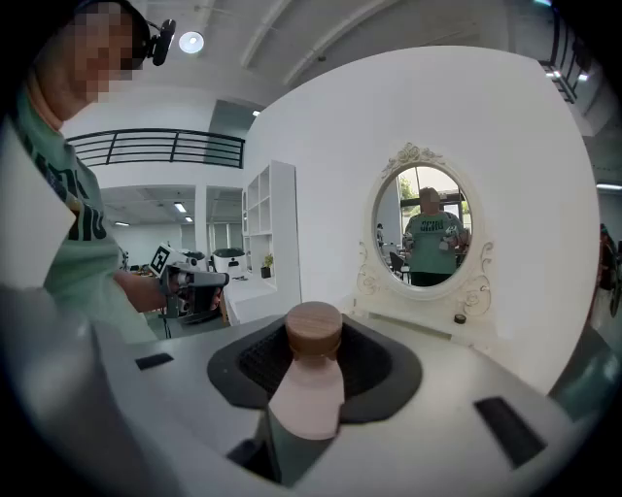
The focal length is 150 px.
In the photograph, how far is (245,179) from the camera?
2829mm

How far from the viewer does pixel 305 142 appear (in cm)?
116.0

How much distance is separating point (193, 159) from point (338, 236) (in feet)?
12.217

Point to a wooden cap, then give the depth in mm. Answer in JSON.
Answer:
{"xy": [314, 330], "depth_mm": 81}

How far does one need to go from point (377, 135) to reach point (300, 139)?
84.7 centimetres

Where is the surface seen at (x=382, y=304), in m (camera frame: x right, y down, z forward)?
(0.371, 0.309, 0.711)

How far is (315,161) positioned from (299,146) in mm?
350

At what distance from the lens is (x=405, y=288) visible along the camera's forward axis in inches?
24.30

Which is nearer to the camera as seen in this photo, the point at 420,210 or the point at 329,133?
the point at 420,210

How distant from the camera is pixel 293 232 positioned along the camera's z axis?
1325mm

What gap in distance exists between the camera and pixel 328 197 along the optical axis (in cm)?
99.9

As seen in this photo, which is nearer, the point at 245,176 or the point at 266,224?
the point at 266,224

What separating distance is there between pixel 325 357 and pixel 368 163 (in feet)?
2.890

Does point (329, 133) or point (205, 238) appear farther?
point (205, 238)

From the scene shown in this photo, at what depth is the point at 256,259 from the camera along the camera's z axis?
1.708 meters

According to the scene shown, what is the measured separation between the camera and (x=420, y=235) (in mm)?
589

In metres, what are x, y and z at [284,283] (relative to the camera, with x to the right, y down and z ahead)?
(-0.255, 0.337, 1.282)

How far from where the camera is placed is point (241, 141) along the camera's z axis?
119.05 inches

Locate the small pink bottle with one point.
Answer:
(309, 383)
